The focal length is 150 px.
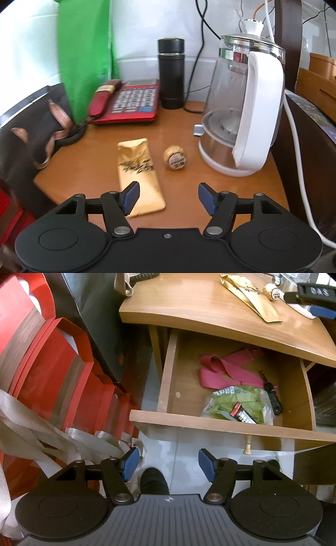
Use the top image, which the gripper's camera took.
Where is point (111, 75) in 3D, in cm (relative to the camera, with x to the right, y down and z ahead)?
(-20.6, -25.6, 49.0)

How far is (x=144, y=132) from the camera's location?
0.345m

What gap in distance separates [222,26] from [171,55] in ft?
0.623

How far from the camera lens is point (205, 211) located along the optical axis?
0.627 feet

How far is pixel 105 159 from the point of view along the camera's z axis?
0.278 metres

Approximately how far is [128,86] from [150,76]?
0.098 metres

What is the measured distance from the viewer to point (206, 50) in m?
0.406

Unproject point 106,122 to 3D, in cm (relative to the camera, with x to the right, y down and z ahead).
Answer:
(-14.5, -5.6, 34.4)

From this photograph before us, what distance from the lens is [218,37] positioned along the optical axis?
0.346 m

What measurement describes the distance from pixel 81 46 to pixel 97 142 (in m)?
0.347

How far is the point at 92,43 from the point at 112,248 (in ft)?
1.769

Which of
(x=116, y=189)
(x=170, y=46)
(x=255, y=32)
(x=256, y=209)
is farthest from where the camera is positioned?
(x=170, y=46)

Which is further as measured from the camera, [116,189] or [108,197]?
[116,189]

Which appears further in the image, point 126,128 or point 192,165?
point 126,128

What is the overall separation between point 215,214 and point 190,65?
19.22 inches

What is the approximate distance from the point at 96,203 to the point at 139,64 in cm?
51.0

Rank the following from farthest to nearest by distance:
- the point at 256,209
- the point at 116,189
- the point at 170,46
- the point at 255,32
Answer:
the point at 170,46
the point at 116,189
the point at 255,32
the point at 256,209

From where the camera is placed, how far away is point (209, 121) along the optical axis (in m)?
0.228

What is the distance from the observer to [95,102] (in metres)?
0.352

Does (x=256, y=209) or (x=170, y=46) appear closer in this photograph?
(x=256, y=209)

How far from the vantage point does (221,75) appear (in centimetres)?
18.9

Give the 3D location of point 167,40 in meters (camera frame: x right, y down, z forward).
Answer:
(-0.003, -0.265, 0.322)

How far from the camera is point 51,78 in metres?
0.462
